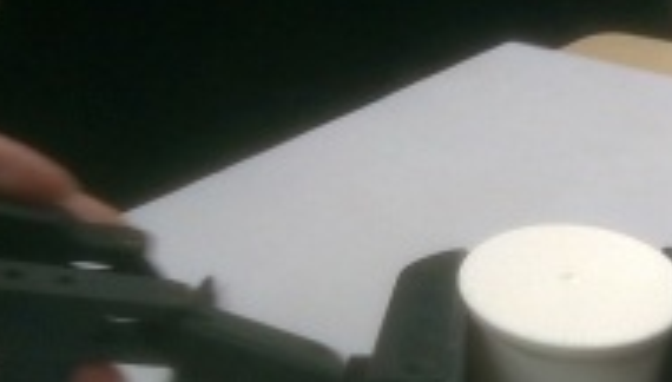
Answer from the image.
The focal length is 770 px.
Q: i need the depth for the flat round cap at [571, 284]
A: The depth is 8.5 cm.
Q: i need the depth for the spot at pixel [511, 111]
A: The depth is 47.6 cm.
Q: i need the depth for the spot at pixel [362, 245]
A: The depth is 38.2 cm.
Q: i need the depth for the spot at pixel [125, 61]
A: The depth is 73.4 cm.
Q: i need the depth for the spot at pixel [419, 235]
A: The depth is 37.6 cm.
